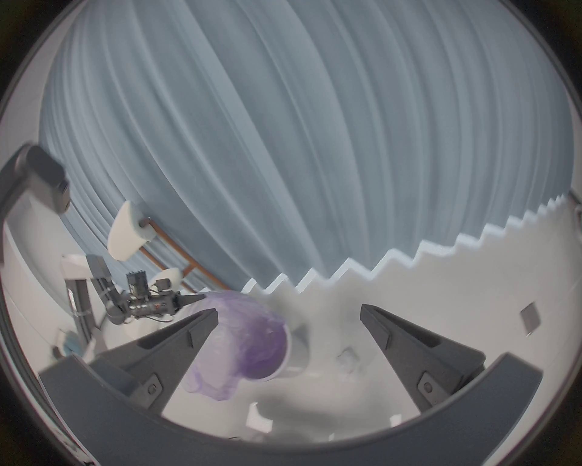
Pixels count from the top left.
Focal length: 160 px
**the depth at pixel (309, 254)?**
The z-distance from the camera to pixel (309, 254) is 68.8 cm.

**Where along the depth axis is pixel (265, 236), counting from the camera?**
The distance between the lens and pixel (265, 236) is 60.3 cm.

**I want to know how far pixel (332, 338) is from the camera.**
Along the camera's viewing axis, pixel (332, 338) is 53.6 cm out.

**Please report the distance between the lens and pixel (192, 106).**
Pixel (192, 106) sits 33.7 cm from the camera.

